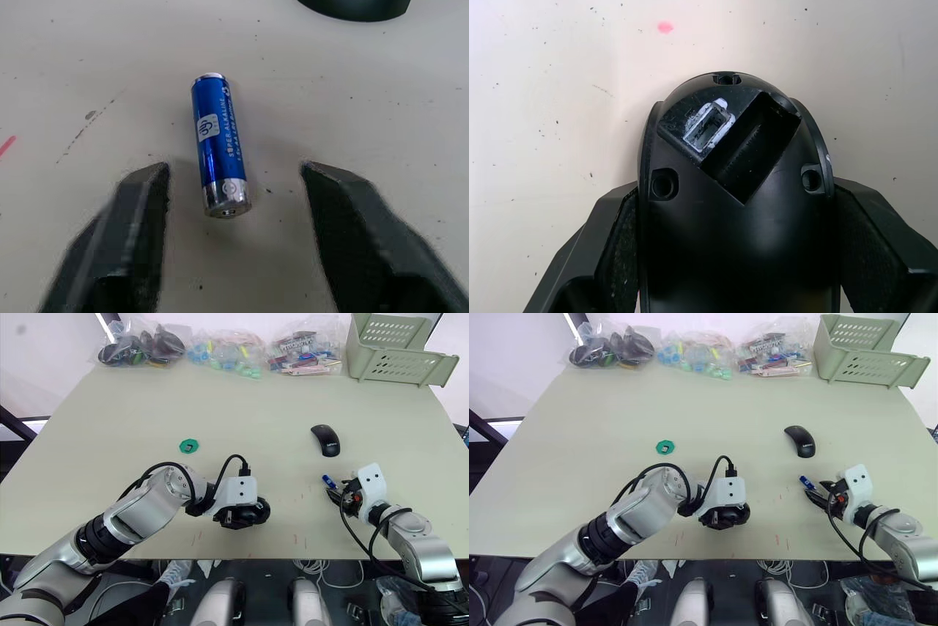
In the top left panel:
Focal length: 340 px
For a two-finger grasp, how wide is the blue battery @ (x=219, y=144), in mm?
=> approximately 13 mm
